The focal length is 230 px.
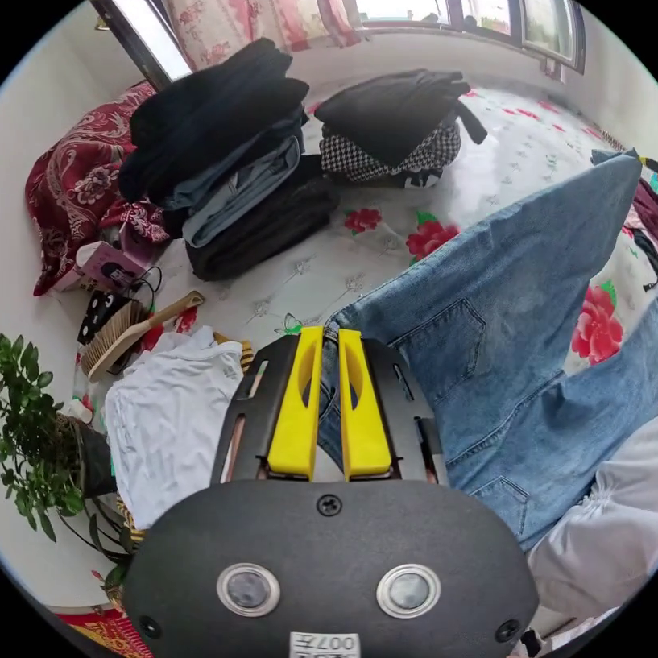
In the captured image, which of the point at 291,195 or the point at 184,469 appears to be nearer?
the point at 184,469

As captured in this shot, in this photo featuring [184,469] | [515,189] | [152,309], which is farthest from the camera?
[152,309]

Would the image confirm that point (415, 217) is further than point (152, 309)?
No

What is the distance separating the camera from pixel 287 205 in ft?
1.49

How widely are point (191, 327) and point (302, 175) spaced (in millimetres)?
445

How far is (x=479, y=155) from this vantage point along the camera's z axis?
47.5 cm

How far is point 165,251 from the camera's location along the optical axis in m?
0.66

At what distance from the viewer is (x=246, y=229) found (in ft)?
1.48

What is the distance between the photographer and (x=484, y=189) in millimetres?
430

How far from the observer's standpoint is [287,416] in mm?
75

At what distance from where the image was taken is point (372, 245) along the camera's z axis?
44.8 centimetres

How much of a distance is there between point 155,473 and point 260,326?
32.9 centimetres

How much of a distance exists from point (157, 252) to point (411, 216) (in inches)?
32.83

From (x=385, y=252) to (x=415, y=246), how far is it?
6.5cm

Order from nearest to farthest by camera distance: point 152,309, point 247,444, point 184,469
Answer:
point 247,444 → point 184,469 → point 152,309

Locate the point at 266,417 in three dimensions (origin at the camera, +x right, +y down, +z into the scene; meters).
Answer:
(-0.022, 0.030, 0.073)

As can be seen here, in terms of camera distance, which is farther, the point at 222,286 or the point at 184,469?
the point at 222,286

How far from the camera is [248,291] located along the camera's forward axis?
0.49 meters

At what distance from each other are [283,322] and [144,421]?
31.0 cm

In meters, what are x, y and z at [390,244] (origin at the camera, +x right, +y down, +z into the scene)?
(0.125, -0.175, 0.439)

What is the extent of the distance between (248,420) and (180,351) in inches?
15.37

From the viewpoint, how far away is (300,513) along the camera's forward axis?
0.04m

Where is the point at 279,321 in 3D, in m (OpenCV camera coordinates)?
(-0.097, -0.015, 0.440)
